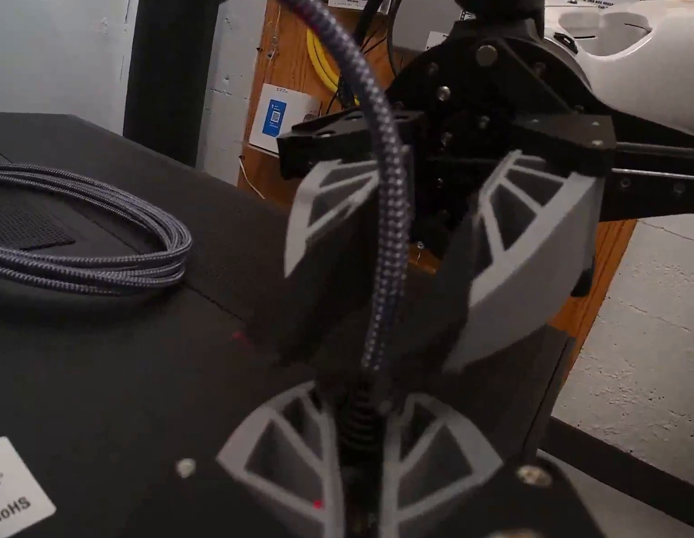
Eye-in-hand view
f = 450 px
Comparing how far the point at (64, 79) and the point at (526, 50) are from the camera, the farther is the point at (64, 79).
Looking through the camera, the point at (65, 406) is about 12.4 centimetres away.
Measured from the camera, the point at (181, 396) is 14.2 centimetres away.
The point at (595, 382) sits 106.6 centimetres from the camera.
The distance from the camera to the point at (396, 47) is 100.9 centimetres.
